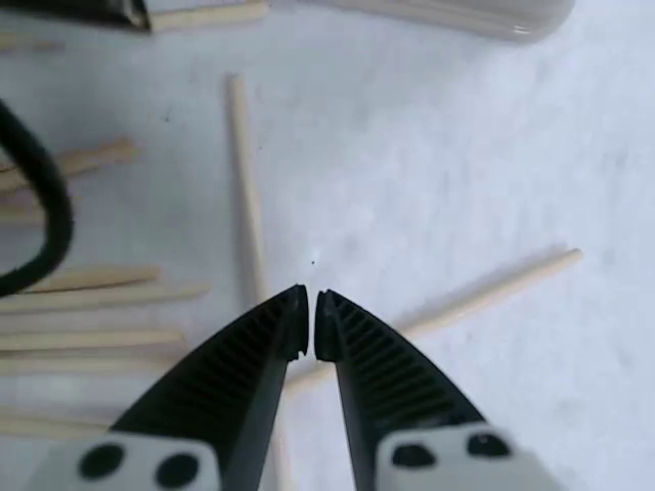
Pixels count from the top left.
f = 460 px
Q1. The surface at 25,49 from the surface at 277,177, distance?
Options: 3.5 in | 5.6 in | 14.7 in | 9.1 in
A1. 3.5 in

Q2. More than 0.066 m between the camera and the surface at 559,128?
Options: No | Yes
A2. Yes

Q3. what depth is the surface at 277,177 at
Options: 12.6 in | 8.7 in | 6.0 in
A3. 6.0 in

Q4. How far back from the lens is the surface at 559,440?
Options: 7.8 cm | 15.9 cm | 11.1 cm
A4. 15.9 cm

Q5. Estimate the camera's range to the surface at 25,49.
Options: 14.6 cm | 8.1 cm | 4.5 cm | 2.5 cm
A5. 14.6 cm

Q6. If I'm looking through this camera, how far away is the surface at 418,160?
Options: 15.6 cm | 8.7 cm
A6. 15.6 cm

